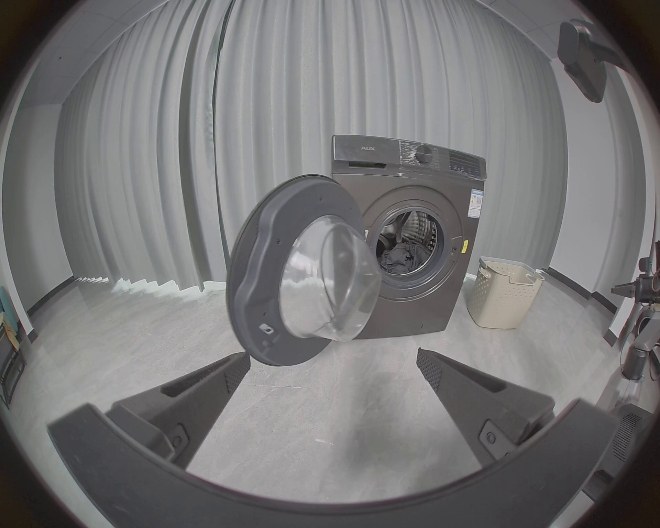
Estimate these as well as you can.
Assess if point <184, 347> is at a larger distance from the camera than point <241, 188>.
No
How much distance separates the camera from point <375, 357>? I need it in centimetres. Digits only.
72.5
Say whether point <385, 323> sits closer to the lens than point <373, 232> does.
No
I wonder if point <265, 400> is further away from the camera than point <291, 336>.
Yes
